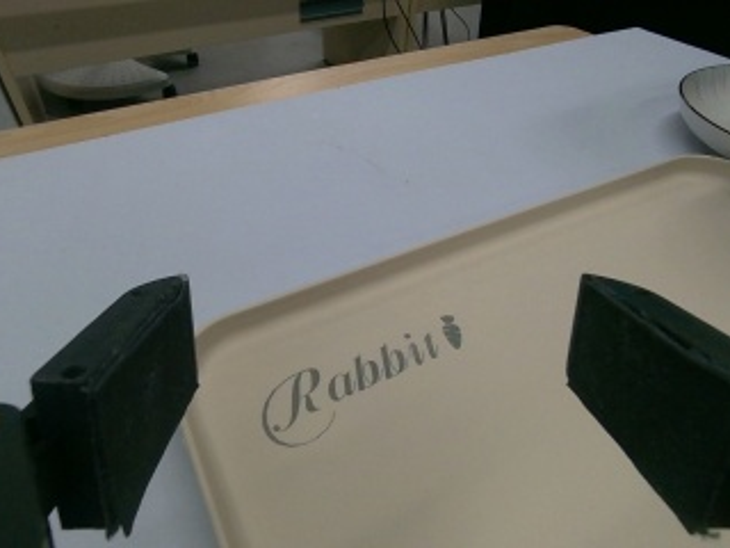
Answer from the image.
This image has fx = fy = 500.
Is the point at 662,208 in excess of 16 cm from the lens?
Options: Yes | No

Yes

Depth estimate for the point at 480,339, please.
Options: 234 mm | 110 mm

234 mm

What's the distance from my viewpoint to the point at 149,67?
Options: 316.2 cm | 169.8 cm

169.8 cm

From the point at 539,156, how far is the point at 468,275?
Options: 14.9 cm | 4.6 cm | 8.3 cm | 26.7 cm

14.9 cm

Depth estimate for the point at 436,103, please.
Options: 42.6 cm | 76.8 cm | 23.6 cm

42.6 cm

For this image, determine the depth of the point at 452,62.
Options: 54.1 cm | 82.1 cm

54.1 cm

